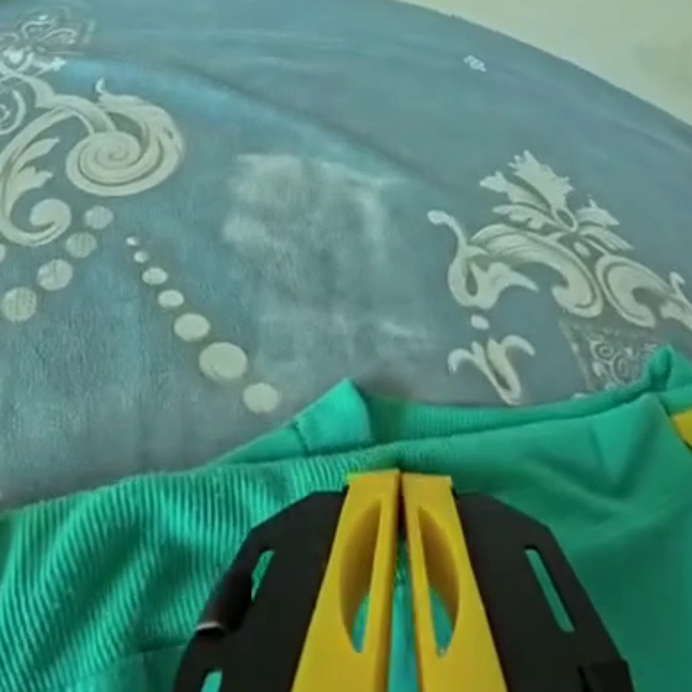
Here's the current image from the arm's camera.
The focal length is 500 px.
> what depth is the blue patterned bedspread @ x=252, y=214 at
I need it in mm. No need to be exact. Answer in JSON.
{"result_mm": 321}
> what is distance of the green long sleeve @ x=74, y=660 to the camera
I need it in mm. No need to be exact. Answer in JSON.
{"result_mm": 141}
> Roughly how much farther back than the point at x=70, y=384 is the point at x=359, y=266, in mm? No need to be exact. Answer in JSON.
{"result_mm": 86}
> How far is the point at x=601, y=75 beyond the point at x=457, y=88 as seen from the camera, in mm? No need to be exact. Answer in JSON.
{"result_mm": 237}
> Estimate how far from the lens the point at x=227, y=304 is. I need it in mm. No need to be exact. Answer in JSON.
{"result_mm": 279}
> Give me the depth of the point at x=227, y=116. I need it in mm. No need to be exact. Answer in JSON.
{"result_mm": 373}
